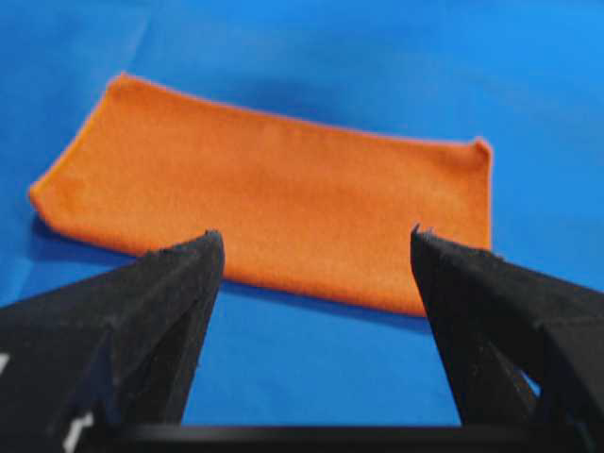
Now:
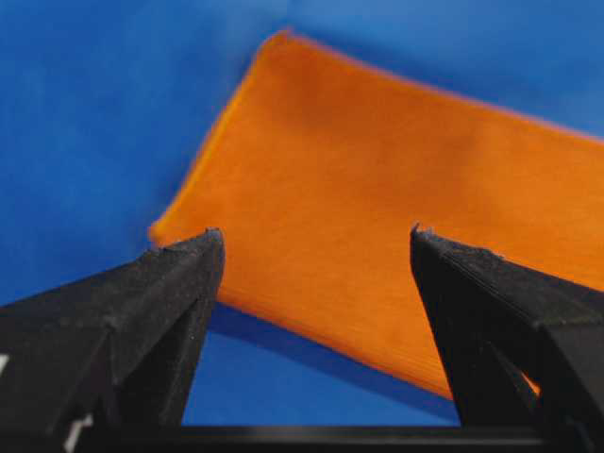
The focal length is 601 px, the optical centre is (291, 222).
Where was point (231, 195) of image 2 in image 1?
[89, 176]
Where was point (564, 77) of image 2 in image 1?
[323, 96]
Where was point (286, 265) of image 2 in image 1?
[129, 214]
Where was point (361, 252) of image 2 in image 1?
[183, 203]
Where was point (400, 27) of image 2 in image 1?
[210, 72]
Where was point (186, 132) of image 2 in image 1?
[55, 142]
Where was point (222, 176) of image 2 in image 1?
[82, 165]
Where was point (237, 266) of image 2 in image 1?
[94, 217]
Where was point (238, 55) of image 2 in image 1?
[93, 93]
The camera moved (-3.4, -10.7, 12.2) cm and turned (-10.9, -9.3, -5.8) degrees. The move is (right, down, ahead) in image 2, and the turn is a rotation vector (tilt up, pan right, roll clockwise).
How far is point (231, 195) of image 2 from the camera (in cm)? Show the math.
Same point in image 1: (89, 176)
Lens distortion: small
With the camera's turn undone = (89, 176) rotated by (10.9, 9.3, 5.8) degrees = (199, 47)
Disparity in y = 47 - 195 = -148 px
Pixels from centre = 47 - 222 = -175 px
Depth = (focal length * move down - pixels from centre * move ahead) / disparity = (601 * (-10.7) - (-175) * 12.2) / (-148) = (-6430.7 - (-2135)) / (-148) = -4295.7 / (-148) = 29.0 cm
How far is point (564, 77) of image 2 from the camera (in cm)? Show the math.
Same point in image 1: (323, 96)
Lens distortion: small
With the camera's turn undone = (323, 96) rotated by (10.9, 9.3, 5.8) degrees = (448, -25)
Disparity in x = 448 - 564 = -116 px
Pixels from centre = 448 - 291 = 157 px
Depth = (focal length * move right - pixels from centre * move ahead) / disparity = (601 * (-3.4) - 157 * 12.2) / (-116) = (-2043.4 - 1915.4) / (-116) = -3958.8 / (-116) = 34.1 cm
